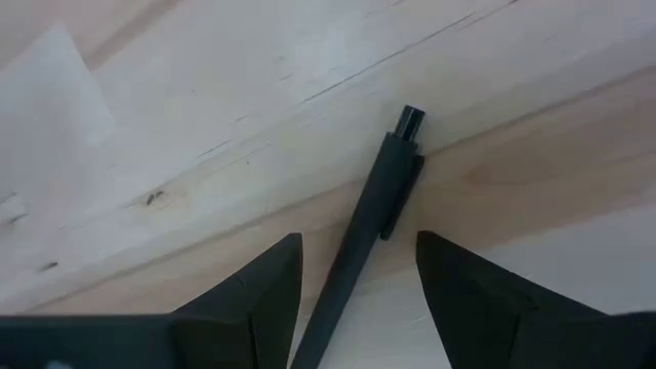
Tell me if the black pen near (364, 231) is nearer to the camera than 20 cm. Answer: Yes
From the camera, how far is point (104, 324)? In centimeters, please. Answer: 3.5 cm
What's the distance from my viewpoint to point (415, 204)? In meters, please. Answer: 0.105 m
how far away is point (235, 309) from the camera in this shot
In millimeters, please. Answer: 60 mm
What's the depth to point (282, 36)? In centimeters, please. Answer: 10.1 cm
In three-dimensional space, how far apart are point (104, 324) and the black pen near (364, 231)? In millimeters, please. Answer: 79 mm
